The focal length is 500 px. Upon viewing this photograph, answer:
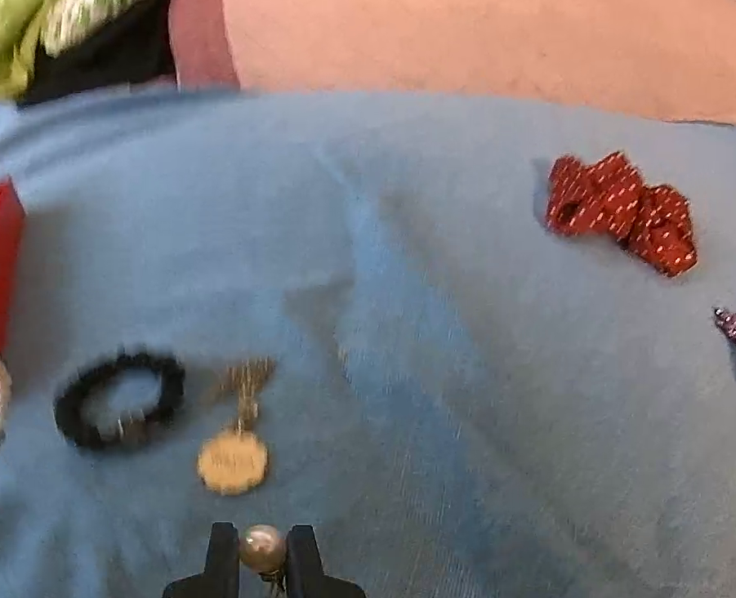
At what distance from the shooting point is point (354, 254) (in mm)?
255

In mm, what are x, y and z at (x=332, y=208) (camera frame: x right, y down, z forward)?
(-19, -53, 292)

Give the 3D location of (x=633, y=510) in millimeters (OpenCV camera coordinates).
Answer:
(95, 64, 143)

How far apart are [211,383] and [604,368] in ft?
0.534

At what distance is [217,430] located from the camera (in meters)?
0.174

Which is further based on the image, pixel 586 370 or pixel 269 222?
pixel 269 222

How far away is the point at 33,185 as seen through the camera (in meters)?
0.390

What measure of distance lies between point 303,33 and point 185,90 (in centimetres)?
14.9

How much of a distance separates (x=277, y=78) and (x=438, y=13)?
0.194 m

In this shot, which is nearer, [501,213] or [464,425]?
[464,425]

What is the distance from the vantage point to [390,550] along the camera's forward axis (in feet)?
0.449

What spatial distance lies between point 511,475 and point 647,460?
0.057m

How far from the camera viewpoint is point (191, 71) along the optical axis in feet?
1.828

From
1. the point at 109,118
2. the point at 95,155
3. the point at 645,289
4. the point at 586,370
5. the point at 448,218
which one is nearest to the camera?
the point at 586,370

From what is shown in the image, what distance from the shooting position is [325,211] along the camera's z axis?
29.1cm

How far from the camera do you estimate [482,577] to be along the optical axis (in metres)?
0.129

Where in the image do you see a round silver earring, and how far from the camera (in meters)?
(262,547), 0.103 meters

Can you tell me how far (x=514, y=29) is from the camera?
46.3 cm
